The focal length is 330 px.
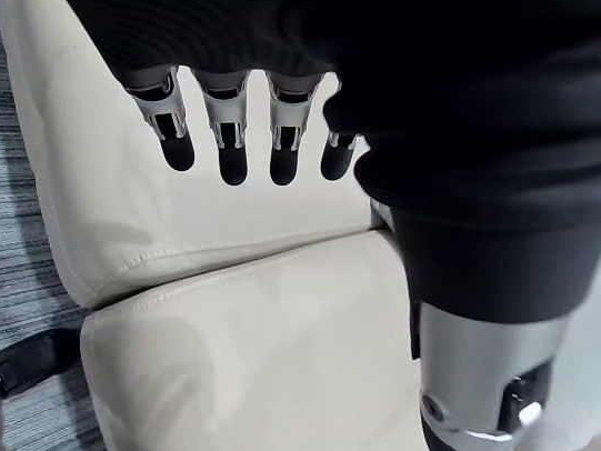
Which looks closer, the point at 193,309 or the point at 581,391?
the point at 193,309

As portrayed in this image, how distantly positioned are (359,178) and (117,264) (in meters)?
0.250

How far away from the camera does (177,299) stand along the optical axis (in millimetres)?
272

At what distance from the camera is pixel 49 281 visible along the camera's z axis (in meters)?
0.559

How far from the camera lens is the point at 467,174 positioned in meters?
0.054

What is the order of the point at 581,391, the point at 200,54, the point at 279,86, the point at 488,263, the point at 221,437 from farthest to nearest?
1. the point at 581,391
2. the point at 221,437
3. the point at 279,86
4. the point at 200,54
5. the point at 488,263

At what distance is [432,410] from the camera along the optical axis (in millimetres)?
83

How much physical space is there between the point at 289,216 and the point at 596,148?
0.272 metres

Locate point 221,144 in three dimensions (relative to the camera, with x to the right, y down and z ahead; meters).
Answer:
(-0.037, -0.038, 0.159)

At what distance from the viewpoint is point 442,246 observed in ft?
0.205

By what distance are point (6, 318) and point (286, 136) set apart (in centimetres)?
61.2

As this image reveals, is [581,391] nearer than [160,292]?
No

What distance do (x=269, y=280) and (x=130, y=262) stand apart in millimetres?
110

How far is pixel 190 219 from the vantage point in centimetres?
27.5

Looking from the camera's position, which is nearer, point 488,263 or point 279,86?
point 488,263

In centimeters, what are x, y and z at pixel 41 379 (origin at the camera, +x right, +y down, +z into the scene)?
(-40.6, 24.1, 52.5)

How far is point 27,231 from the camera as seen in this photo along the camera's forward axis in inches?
21.81

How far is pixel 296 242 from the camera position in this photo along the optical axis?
0.315m

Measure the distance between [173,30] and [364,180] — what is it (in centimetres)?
5.2

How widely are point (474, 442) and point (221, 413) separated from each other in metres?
0.226

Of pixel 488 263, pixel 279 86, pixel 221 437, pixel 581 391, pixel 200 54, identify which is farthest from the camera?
pixel 581 391

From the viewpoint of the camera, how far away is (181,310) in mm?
271

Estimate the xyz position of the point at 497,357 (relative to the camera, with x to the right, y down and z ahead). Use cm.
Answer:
(3.9, 2.6, 6.7)
